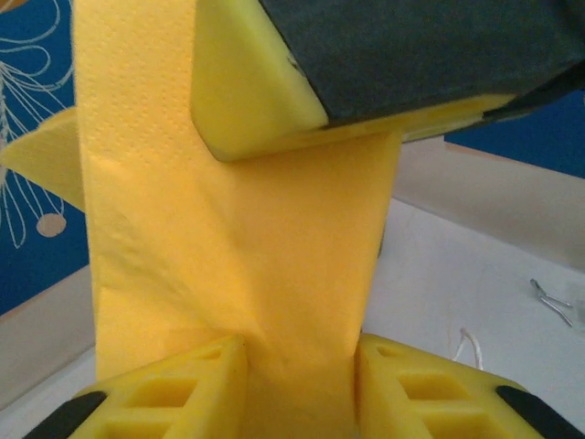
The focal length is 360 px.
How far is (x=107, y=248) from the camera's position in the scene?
84mm

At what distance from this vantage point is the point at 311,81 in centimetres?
5.5

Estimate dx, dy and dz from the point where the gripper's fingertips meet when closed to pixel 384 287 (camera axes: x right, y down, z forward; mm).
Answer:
(154, 82, 521)

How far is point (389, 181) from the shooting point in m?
0.075

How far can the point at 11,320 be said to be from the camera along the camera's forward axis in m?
0.510

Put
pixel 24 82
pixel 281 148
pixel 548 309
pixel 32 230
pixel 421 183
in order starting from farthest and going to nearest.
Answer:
pixel 421 183
pixel 548 309
pixel 32 230
pixel 24 82
pixel 281 148

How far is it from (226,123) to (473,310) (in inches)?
23.16

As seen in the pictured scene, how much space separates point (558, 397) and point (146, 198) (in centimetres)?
56.3

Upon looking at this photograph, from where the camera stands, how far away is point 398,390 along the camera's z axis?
0.064 metres

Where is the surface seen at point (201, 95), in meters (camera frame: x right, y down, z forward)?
(-0.019, -0.026, 0.076)

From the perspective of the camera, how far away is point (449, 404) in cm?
5.9

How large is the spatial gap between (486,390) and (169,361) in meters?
0.062

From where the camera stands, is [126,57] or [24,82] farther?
[24,82]

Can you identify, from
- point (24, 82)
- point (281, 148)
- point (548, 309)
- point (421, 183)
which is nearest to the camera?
point (281, 148)

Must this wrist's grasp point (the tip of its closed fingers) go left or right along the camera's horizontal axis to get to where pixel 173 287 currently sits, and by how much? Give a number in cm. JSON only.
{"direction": "left", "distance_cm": 2.9}

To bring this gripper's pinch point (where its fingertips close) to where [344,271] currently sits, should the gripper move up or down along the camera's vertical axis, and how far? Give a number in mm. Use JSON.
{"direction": "up", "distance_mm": 23}

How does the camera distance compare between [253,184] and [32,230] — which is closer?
[253,184]

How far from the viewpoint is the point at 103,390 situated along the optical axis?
0.065 metres

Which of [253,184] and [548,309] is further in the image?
[548,309]

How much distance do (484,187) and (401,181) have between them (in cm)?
18.9

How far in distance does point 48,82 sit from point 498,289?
2.330 feet

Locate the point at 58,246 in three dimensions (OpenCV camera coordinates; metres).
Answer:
(-0.341, 0.040, 0.519)

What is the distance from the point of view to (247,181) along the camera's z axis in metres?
0.081

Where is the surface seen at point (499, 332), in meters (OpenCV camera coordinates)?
(0.303, 0.166, 0.522)

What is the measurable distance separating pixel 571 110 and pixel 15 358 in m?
0.920

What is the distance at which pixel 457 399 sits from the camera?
0.214 feet

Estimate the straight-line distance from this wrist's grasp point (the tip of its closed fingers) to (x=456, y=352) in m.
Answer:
0.499
